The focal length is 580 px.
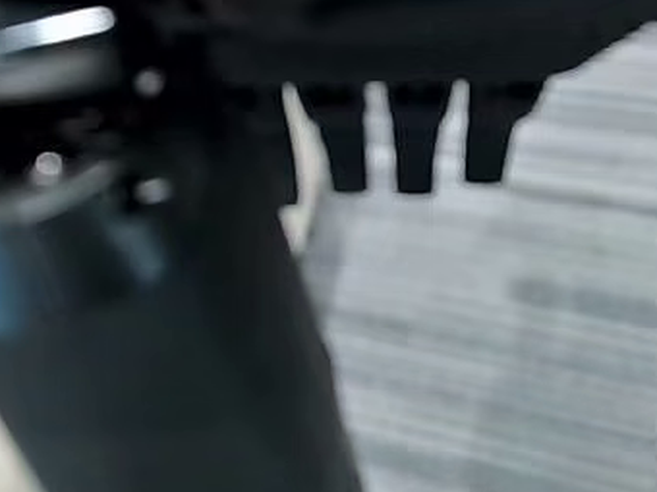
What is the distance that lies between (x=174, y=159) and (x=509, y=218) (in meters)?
0.601

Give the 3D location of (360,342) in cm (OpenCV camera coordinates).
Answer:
(3.5, 9.9, 61.3)

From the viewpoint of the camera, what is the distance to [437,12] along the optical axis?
52mm

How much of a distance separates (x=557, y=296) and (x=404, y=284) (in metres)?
0.161

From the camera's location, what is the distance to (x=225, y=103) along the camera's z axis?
0.236 ft

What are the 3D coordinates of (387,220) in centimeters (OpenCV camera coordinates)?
(6.7, -2.8, 64.8)

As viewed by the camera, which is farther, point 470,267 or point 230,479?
point 470,267

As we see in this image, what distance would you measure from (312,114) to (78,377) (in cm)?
5.6

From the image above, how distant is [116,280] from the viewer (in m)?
0.063

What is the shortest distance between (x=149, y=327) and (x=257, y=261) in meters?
0.015

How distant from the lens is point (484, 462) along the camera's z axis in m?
0.561

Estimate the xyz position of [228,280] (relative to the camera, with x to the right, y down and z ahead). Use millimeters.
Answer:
(-11, 4, 70)

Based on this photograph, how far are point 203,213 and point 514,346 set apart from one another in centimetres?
56.8

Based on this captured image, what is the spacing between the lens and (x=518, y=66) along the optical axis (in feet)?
0.203

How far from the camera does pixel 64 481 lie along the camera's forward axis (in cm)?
7.9

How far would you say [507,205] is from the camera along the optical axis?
2.066ft

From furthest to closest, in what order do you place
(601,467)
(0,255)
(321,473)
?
(601,467) → (321,473) → (0,255)

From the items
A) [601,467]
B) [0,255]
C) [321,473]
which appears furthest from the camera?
[601,467]

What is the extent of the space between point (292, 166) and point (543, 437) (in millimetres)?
529

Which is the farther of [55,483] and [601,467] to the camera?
[601,467]

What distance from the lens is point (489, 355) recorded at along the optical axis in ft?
1.930

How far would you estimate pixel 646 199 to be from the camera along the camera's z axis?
604mm

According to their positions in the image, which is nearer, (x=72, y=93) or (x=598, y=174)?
(x=72, y=93)
